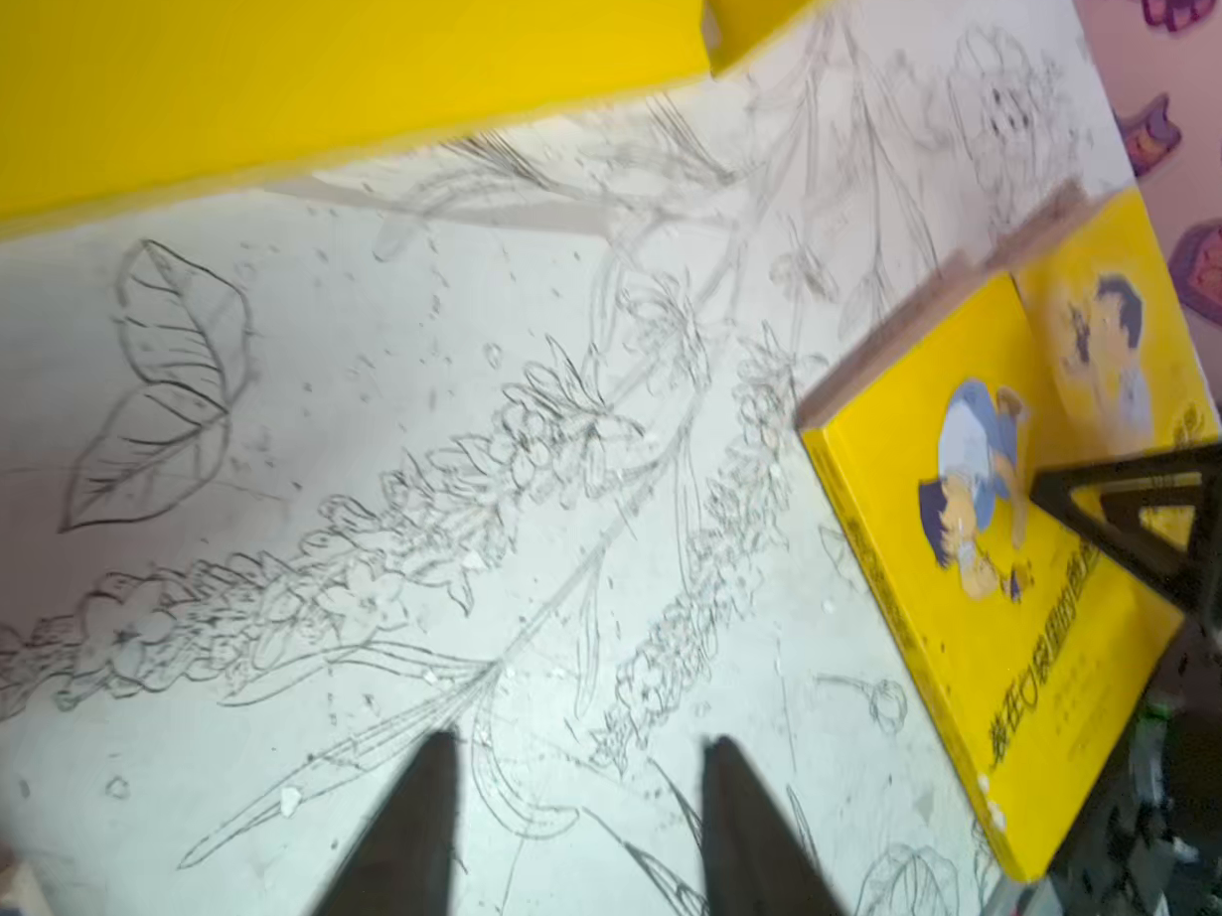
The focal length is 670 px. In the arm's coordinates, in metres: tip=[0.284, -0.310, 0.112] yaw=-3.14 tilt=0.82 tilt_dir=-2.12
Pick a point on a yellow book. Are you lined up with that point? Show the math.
Yellow book: at (1027, 367)
Going straight down, the gripper lands at: (385, 668)
Error right in the image ≈ 0.295 m
Error up in the image ≈ 0.108 m
Image right, in the arm's axes = (cos(yaw), sin(yaw)) = (cos(-3.14), sin(-3.14)) = (-1.000, -0.002)
Image up, in the arm's axes = (-sin(yaw), cos(yaw)) = (0.002, -1.000)
Move = error right · image right + error up · image up = 0.295 · (-1.000, -0.002) + 0.108 · (0.002, -1.000) = (-0.295, -0.109) m
Goal = tip + move = (0.284, -0.310) + (-0.295, -0.109) = (-0.011, -0.419) m
Distance to move = √((-0.295)² + (-0.109)²) = 0.314 m
Lined up (within 0.02 m)? 0.314 ≥ 0.02, so no
